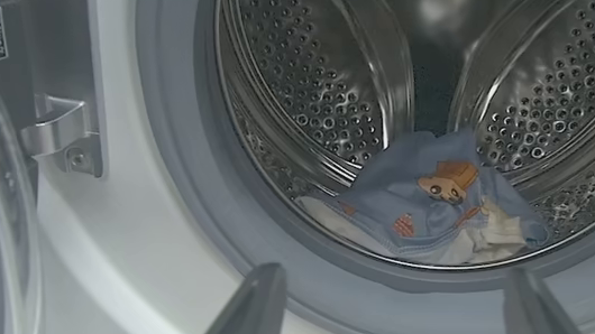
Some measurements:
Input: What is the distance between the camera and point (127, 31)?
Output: 11.6 inches
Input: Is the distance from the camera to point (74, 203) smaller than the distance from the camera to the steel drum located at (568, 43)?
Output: yes
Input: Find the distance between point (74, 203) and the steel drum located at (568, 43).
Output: 20.5 inches
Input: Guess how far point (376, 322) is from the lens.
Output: 14.4 inches
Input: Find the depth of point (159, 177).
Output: 13.1 inches
